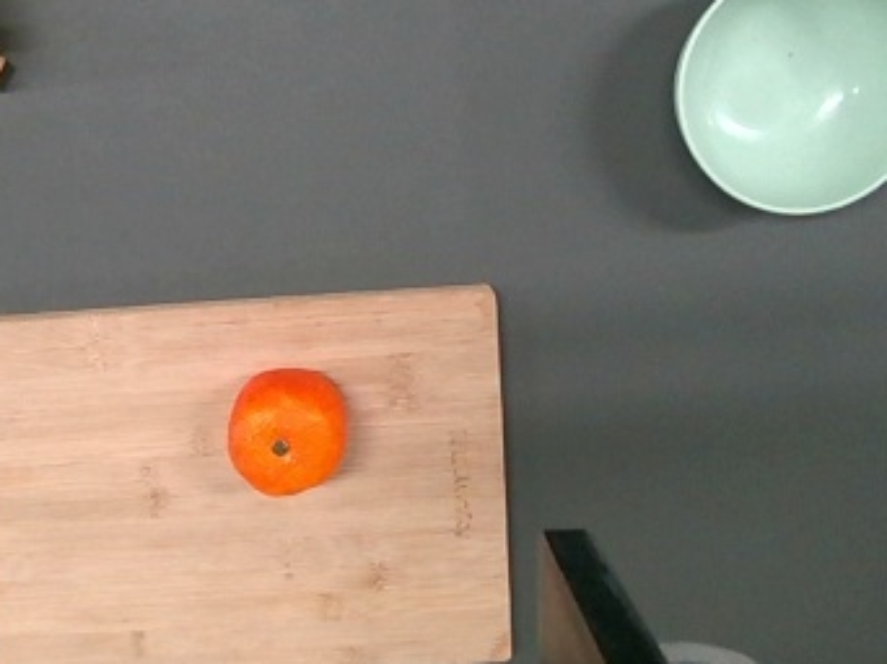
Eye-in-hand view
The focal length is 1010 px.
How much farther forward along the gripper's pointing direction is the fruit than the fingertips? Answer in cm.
about 37.3cm
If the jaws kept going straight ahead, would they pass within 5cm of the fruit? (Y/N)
N
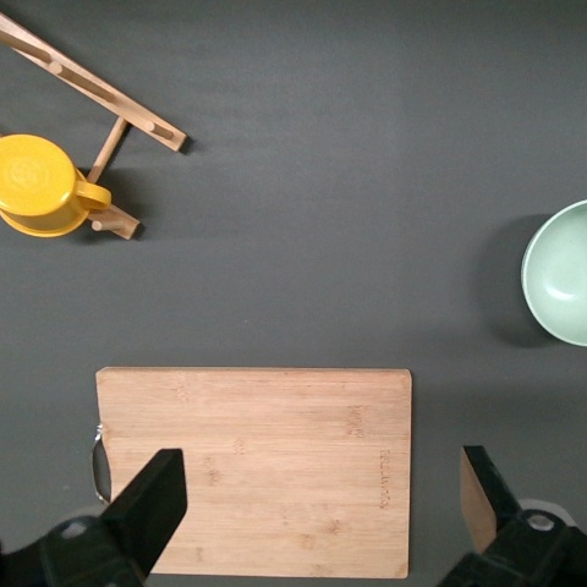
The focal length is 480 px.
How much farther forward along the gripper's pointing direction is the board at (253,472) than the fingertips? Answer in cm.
about 33.0cm
